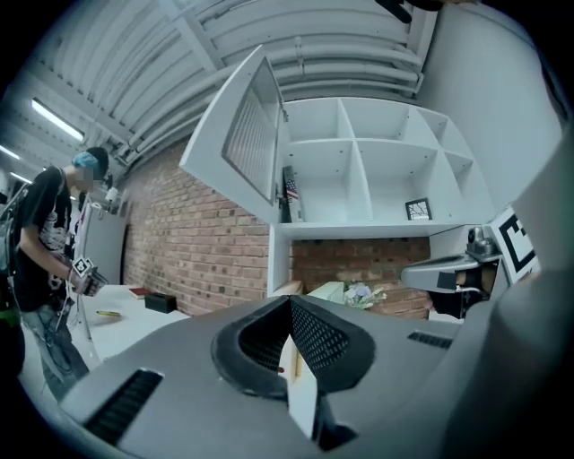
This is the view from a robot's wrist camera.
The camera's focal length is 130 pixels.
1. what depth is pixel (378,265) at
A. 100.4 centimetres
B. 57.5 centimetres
B.
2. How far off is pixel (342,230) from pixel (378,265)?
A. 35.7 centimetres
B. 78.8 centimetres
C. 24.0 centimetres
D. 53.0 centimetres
A.
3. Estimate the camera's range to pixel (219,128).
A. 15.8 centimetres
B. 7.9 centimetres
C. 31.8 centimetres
A.
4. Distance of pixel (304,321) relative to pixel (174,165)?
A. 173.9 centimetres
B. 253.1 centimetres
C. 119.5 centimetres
A.
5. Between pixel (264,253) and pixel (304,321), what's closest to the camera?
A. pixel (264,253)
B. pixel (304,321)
B.
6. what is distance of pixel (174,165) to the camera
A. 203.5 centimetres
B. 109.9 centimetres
B.
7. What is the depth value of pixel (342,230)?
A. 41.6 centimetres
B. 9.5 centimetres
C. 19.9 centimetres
A.
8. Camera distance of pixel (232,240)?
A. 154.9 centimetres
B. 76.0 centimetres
B.
